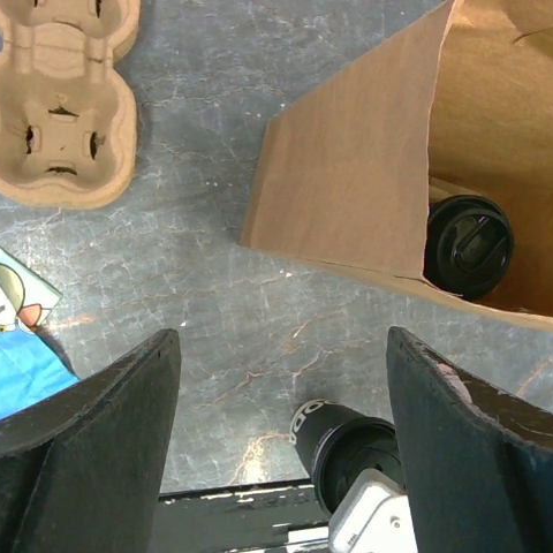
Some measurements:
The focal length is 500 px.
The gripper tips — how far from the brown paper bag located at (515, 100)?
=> 24.4 cm
